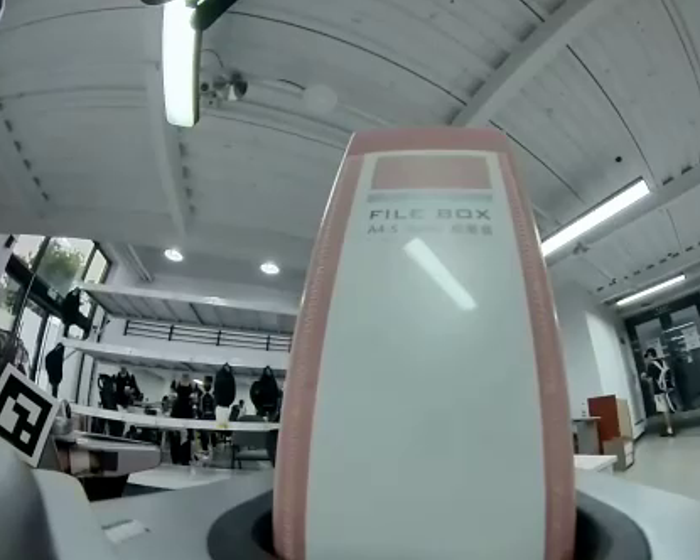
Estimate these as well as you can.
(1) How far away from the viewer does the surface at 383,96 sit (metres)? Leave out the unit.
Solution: 1.55
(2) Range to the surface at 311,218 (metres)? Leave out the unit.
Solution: 2.60
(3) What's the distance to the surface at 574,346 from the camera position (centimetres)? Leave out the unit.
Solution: 275
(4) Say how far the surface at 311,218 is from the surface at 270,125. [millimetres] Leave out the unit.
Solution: 982
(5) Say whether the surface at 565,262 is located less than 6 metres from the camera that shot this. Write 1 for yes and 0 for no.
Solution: 1
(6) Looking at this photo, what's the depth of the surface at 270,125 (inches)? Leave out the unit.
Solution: 70
